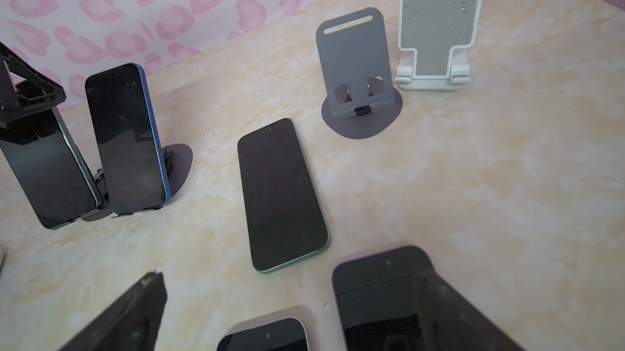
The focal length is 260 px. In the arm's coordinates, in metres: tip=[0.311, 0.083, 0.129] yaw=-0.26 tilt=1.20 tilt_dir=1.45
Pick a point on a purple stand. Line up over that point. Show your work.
Purple stand: at (179, 162)
Where the gripper would land: (341, 327)
Offset right in the picture ≈ -0.183 m
Offset up in the picture ≈ 0.173 m
Picture right, in the arm's axes = (cos(yaw), sin(yaw)) = (cos(-0.26), sin(-0.26)) = (0.966, -0.257)
Picture up, in the arm's axes = (-sin(yaw), cos(yaw)) = (0.257, 0.966)
Move = offset right × picture right + offset up × picture up = -0.183 × (0.966, -0.257) + 0.173 × (0.257, 0.966) = (-0.132, 0.214) m
Target = tip + move = (0.311, 0.083) + (-0.132, 0.214) = (0.179, 0.297) m
Length of the move = √((-0.132)² + 0.214²) = 0.251 m
Lined up before the move (within 0.02 m)? 0.251 ≥ 0.02, so no
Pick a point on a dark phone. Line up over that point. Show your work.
Dark phone: at (46, 170)
Where the gripper would land: (341, 327)
Offset right in the picture ≈ -0.289 m
Offset up in the picture ≈ 0.140 m
Picture right, in the arm's axes = (cos(yaw), sin(yaw)) = (cos(-0.26), sin(-0.26)) = (0.966, -0.257)
Picture up, in the arm's axes = (-sin(yaw), cos(yaw)) = (0.257, 0.966)
Move = offset right × picture right + offset up × picture up = -0.289 × (0.966, -0.257) + 0.140 × (0.257, 0.966) = (-0.243, 0.210) m
Target = tip + move = (0.311, 0.083) + (-0.243, 0.210) = (0.068, 0.293) m
Length of the move = √((-0.243)² + 0.210²) = 0.321 m
Lined up before the move (within 0.02 m)? 0.321 ≥ 0.02, so no
